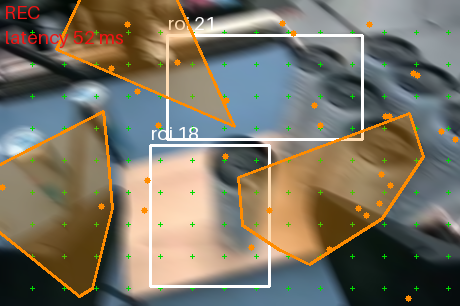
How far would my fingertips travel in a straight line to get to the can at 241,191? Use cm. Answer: About 11.5 cm
